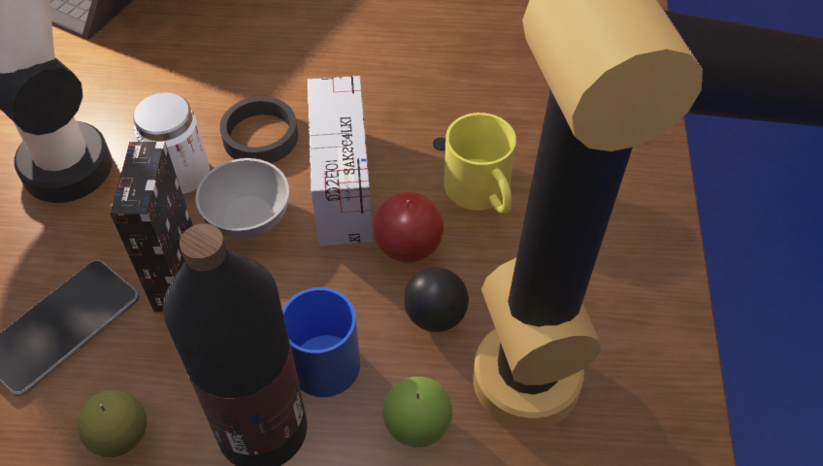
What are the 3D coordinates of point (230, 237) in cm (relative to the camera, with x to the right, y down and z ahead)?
(-19.9, 0.5, 98.7)

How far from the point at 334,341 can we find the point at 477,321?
151mm

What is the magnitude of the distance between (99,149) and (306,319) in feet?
1.149

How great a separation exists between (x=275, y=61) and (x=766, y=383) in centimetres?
105.7

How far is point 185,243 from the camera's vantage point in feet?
2.044

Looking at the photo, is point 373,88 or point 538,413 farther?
point 373,88

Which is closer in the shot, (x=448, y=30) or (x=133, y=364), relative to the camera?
(x=133, y=364)

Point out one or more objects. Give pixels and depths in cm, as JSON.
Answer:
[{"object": "jar", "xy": [178, 135], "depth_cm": 97.4}]

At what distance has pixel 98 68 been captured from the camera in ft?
3.855

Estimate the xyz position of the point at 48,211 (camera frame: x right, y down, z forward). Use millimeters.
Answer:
(-419, -25, 1034)

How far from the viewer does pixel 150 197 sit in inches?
32.49

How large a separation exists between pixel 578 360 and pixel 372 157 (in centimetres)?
40.5

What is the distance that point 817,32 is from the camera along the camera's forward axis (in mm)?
2183

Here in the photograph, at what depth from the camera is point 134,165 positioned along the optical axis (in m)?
0.848

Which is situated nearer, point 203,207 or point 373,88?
point 203,207

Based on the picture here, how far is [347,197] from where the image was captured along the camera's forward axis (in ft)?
3.081

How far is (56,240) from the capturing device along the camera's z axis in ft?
3.313

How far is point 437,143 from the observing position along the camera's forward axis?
109.3cm
